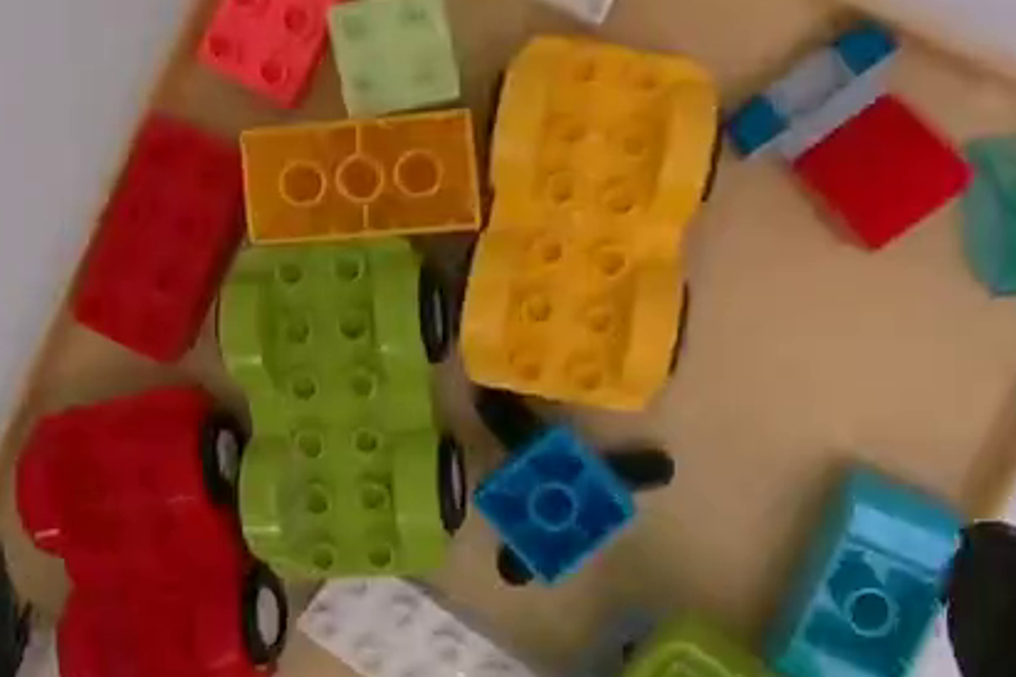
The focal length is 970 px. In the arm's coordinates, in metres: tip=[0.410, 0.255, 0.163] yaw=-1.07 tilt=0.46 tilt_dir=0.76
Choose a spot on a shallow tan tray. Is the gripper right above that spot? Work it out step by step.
Shallow tan tray: pixel (854, 352)
Going straight down, the gripper lands at: (562, 350)
Offset right in the image ≈ 0.080 m
Offset up in the image ≈ -0.003 m
Image right, in the arm's axes = (cos(yaw), sin(yaw)) = (cos(-1.07), sin(-1.07)) = (0.480, -0.877)
Image up, in the arm's axes = (-sin(yaw), cos(yaw)) = (0.877, 0.480)
Move = offset right × image right + offset up × image up = 0.080 × (0.480, -0.877) + (-0.003) × (0.877, 0.480) = (0.036, -0.072) m
Target = tip + move = (0.410, 0.255) + (0.036, -0.072) = (0.446, 0.183) m
Length of the move = √(0.036² + (-0.072)²) = 0.080 m
Lined up (within 0.02 m)? 0.080 ≥ 0.02, so no
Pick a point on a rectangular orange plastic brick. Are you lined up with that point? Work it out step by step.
Rectangular orange plastic brick: pixel (364, 176)
Going straight down, the gripper lands at: (562, 350)
Offset right in the image ≈ -0.054 m
Offset up in the image ≈ 0.047 m
Image right, in the arm's axes = (cos(yaw), sin(yaw)) = (cos(-1.07), sin(-1.07)) = (0.480, -0.877)
Image up, in the arm's axes = (-sin(yaw), cos(yaw)) = (0.877, 0.480)
Move = offset right × image right + offset up × image up = -0.054 × (0.480, -0.877) + 0.047 × (0.877, 0.480) = (0.015, 0.070) m
Target = tip + move = (0.410, 0.255) + (0.015, 0.070) = (0.425, 0.325) m
Length of the move = √(0.015² + 0.070²) = 0.072 m
Lined up (within 0.02 m)? 0.072 ≥ 0.02, so no
